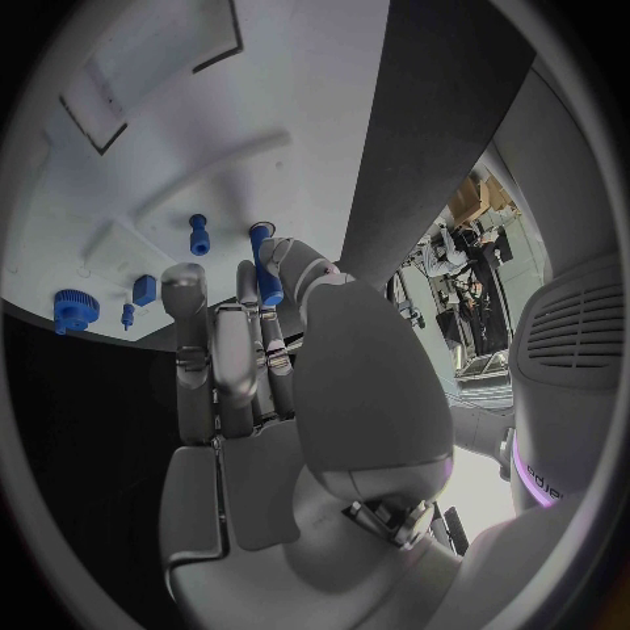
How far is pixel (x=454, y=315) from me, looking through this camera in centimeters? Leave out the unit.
227.1

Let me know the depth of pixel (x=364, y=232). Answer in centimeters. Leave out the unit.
20.4

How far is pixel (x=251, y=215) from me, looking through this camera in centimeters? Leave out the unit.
11.7

